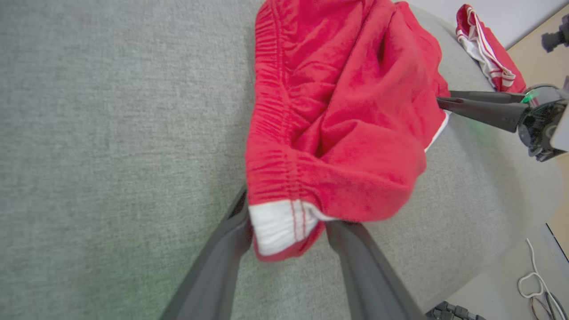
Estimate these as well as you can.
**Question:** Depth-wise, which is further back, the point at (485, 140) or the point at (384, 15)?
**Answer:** The point at (485, 140).

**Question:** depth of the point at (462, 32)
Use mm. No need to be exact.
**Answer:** 376 mm.

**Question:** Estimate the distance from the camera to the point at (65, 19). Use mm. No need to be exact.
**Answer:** 107 mm.

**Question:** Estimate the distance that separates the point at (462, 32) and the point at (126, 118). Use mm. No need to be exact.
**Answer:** 525 mm.

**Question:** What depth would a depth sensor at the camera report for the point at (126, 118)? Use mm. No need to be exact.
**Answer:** 99 mm.

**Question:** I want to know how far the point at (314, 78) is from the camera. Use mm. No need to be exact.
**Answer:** 118 mm.

